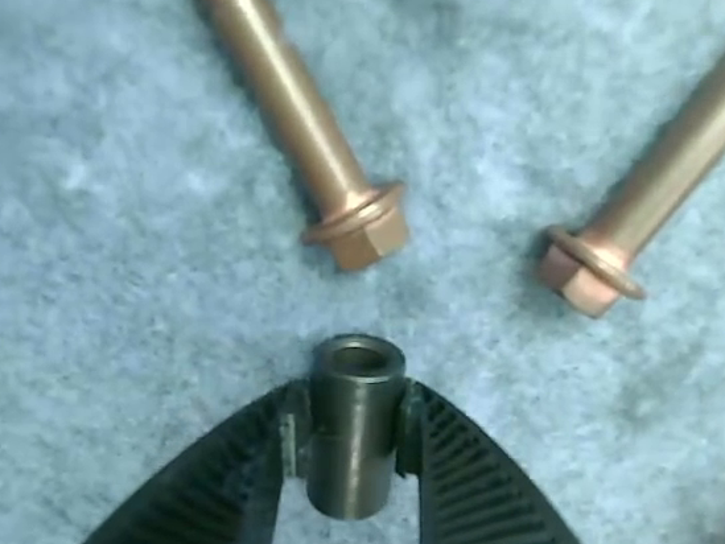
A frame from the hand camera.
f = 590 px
Input: Find the depth of the spot at (546, 540). Use m. Return JSON.
Output: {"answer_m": 0.084}
Input: What's the length of the vector from the spot at (604, 506) to the spot at (546, 540)? Use m. Return JSON.
Output: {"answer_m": 0.059}
Input: Does the spot at (604, 506) or the spot at (450, 114) sit farther from the camera? Return JSON.
Output: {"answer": "spot at (604, 506)"}
Input: Give me the range from the camera to the spot at (524, 21). Use m. Return JSON.
Output: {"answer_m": 0.096}
Input: Please tell me the depth of the spot at (221, 58) as seen from the camera. Use m. Return JSON.
Output: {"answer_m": 0.099}
Input: From the camera, how far is the spot at (184, 273)? Use m. Return JSON.
Output: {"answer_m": 0.113}
Input: what depth is the spot at (110, 367) at
Use m. Return JSON.
Output: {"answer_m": 0.121}
